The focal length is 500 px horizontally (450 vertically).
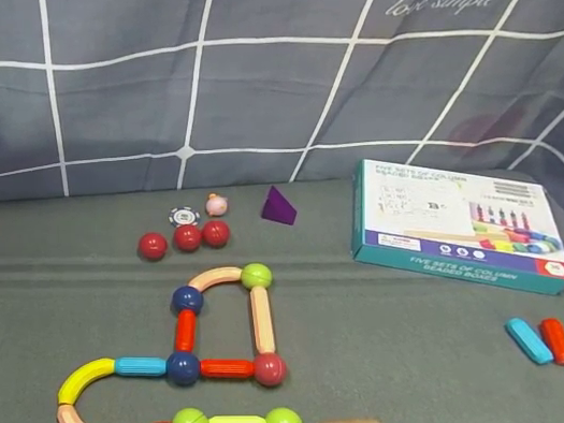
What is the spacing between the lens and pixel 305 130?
651 millimetres

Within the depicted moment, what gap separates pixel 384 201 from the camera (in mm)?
681

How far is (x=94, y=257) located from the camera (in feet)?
1.850

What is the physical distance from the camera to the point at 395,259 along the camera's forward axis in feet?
2.096

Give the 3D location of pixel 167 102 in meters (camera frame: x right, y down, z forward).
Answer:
(-0.129, -0.140, 0.565)

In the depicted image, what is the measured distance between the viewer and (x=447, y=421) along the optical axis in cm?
52.6

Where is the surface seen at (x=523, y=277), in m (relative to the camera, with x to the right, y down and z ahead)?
(0.259, 0.085, 0.651)

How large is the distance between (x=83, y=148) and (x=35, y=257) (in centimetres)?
15.9

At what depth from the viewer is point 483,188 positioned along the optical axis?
73.3 cm

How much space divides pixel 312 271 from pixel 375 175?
17.7cm

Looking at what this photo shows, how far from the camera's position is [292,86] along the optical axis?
1.938ft

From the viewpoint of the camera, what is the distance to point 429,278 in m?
0.654

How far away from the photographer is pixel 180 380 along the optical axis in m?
0.476

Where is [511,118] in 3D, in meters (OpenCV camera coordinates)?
(0.276, -0.129, 0.740)

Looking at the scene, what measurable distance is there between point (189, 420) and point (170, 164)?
1.160 feet
